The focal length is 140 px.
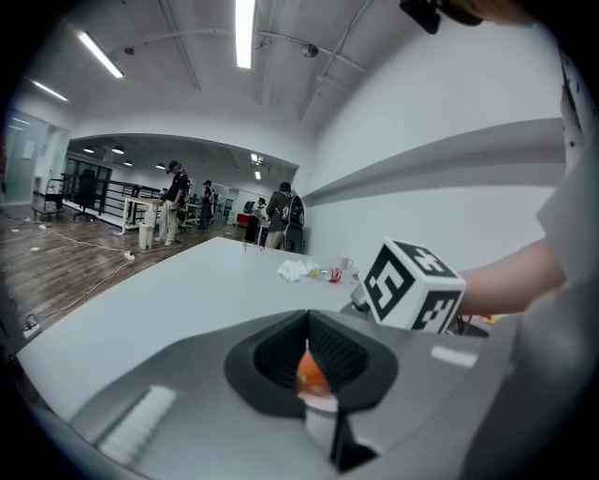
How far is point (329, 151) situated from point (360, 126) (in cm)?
62.8

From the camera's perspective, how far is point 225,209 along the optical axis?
3.977m

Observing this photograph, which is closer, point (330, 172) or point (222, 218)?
point (330, 172)

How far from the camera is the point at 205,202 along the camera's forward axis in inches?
143.88

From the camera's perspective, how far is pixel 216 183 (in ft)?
12.251

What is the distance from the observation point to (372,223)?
94.2 cm

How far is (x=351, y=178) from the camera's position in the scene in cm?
114.1

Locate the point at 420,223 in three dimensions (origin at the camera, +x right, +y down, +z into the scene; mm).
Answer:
(602, -81, 591)

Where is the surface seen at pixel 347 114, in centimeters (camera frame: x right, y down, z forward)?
(54.6, -148.9, 131.8)

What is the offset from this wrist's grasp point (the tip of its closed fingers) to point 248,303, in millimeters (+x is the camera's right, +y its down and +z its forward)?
(-129, 92, 185)

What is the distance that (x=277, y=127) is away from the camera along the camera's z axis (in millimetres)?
2299

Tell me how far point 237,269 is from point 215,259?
0.368 feet

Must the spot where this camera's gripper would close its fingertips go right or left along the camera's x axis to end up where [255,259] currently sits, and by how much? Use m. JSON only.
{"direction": "left", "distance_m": 0.220}

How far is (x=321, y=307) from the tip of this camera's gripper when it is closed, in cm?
28.4

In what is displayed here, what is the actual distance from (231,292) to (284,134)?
9.766ft

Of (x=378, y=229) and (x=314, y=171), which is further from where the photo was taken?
(x=314, y=171)

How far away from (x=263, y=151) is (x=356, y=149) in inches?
75.97

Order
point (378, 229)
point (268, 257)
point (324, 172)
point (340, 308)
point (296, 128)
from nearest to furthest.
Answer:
point (340, 308), point (268, 257), point (378, 229), point (324, 172), point (296, 128)

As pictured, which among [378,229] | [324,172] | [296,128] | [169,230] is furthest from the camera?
[296,128]

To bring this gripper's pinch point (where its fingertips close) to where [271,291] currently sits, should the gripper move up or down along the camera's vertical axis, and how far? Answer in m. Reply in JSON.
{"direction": "down", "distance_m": 0.092}

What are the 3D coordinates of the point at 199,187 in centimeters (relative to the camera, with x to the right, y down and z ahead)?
(-309.9, -160.0, 360.8)

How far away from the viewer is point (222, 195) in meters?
3.916

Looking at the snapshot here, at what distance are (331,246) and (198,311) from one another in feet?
4.255

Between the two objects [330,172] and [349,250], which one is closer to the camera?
[349,250]

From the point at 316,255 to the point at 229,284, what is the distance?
1.381m

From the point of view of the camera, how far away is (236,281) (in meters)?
0.373

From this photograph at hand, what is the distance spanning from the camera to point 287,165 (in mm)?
2649
